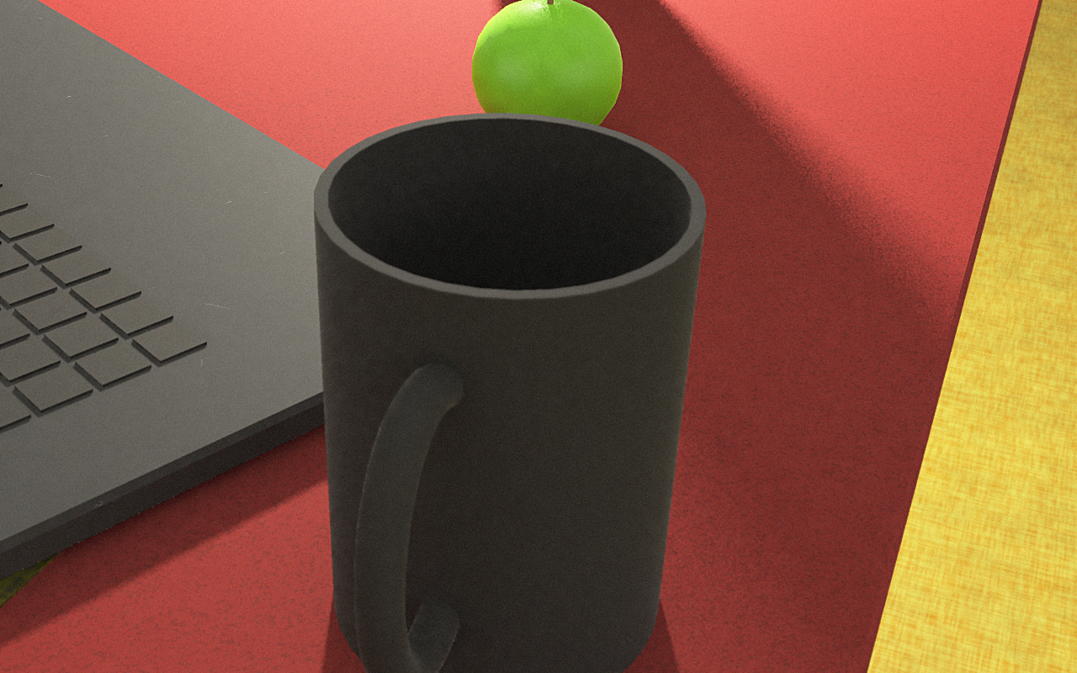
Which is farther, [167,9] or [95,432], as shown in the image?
[167,9]

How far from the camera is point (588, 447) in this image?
29.2cm

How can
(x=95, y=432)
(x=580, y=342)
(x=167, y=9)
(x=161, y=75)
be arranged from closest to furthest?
(x=580, y=342)
(x=95, y=432)
(x=161, y=75)
(x=167, y=9)

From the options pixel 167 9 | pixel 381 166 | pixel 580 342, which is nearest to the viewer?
pixel 580 342

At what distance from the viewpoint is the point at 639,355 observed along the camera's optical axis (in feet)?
0.941

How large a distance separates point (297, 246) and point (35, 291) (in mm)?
86

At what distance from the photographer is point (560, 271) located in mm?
355

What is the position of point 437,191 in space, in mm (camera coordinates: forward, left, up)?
(340, 24, 35)

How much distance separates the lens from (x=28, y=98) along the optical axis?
1.872 ft

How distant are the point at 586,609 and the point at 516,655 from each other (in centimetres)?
1.9

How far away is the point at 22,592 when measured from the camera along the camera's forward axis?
357 mm

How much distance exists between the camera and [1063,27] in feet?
8.063

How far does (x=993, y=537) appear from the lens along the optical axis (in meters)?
1.325

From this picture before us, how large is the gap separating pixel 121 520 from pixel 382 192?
0.120m

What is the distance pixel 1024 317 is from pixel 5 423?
1.451 metres

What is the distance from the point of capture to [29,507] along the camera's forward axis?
1.195ft

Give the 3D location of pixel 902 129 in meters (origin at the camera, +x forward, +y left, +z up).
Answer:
(0.612, -0.157, 0.090)

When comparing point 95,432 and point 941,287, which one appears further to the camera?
point 941,287

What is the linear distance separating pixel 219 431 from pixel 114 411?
0.032 metres

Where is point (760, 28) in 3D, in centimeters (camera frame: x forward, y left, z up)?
(70.5, -11.0, 15.4)

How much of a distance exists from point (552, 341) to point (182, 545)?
0.149 metres

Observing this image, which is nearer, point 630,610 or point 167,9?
point 630,610

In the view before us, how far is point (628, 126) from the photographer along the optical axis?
1.977ft
